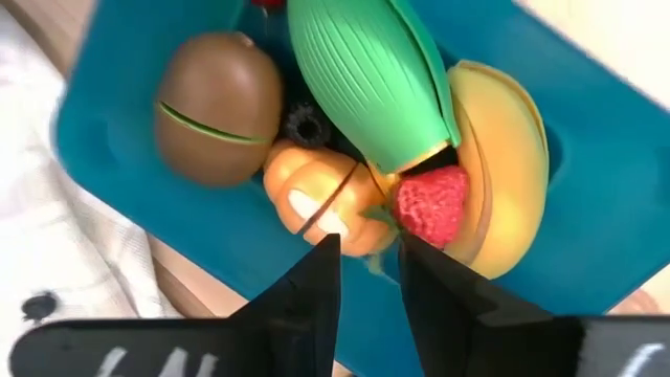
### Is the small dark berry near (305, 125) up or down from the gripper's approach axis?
Move the gripper up.

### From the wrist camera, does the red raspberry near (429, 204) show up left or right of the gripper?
Right, judging by the image.

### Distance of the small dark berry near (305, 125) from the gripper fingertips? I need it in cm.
6.6 centimeters.

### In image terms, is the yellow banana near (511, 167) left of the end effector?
nope

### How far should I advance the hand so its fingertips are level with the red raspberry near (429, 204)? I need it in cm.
Roughly 2.7 centimeters ahead of the tips.

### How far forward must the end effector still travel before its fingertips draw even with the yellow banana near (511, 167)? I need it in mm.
Looks like 30 millimeters.

